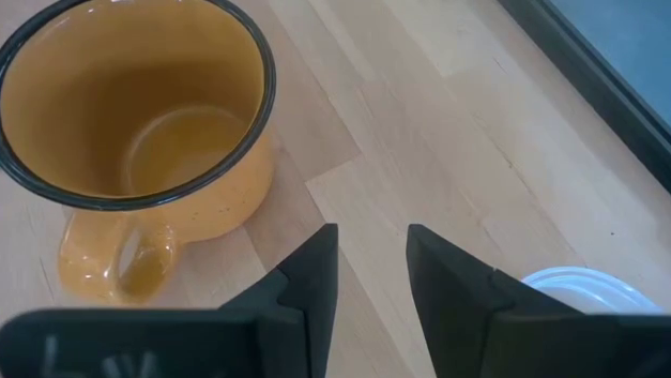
How far back from the lens is the spot at pixel (445, 220)?
=> 9.1 inches
I want to know how far the spot at pixel (356, 343) is from the camera.
=> 7.8 inches
How far is the yellow mug seen at (145, 125) away from the spot at pixel (661, 238)?
=> 14.3 inches
Tell me: the yellow mug seen at (145, 125) or the spot at pixel (641, 59), which is nearer the camera?
=> The yellow mug seen at (145, 125)
Checking: how far is the spot at pixel (545, 160) from my camera right now?
=> 10.1 inches
